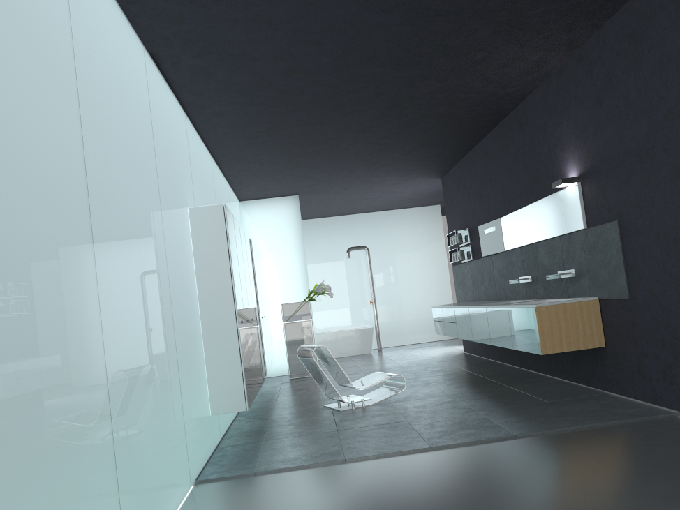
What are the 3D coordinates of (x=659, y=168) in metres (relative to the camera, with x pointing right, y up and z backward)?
(2.84, 0.77, -5.50)

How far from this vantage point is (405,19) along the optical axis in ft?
18.2

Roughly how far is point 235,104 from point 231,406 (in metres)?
3.41

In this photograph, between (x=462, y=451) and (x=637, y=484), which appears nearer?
(x=637, y=484)

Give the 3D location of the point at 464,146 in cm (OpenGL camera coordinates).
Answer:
(214, 187, -1067)

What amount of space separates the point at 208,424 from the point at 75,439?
11.7 ft

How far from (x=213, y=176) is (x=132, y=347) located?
569cm

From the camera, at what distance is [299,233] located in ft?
43.3

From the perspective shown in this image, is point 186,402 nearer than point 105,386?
No

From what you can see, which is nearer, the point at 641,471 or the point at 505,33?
the point at 641,471

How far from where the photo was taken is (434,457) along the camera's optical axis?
5.16 metres

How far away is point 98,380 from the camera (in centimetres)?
322

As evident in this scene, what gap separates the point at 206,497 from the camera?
190 inches

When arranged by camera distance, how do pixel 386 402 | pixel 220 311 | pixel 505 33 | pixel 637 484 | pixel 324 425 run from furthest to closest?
pixel 386 402
pixel 324 425
pixel 220 311
pixel 505 33
pixel 637 484

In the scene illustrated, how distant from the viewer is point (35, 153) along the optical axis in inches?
110

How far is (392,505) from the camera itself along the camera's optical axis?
4091 mm

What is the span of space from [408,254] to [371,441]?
11.5 meters

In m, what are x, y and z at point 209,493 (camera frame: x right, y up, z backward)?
(-1.05, -1.91, -4.92)

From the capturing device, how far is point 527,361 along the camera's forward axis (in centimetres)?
938

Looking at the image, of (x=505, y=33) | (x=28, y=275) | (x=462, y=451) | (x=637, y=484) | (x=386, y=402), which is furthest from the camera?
(x=386, y=402)

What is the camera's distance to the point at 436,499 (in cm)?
410

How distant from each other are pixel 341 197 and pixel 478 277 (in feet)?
13.8

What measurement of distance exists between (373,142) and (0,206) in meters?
7.69
